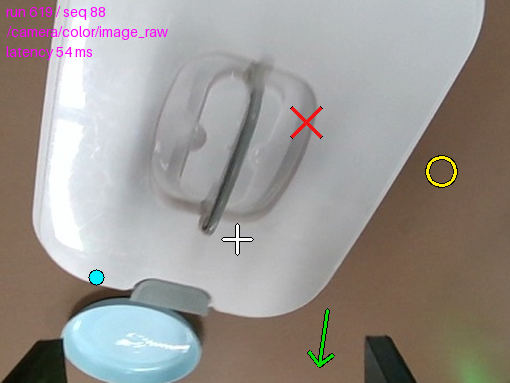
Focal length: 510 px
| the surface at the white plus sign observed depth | 15.5 in. |
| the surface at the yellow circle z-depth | 21.5 in. |
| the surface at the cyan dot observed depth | 16.3 in. |
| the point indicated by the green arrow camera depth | 30.3 in. |
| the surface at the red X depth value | 13.1 in. |
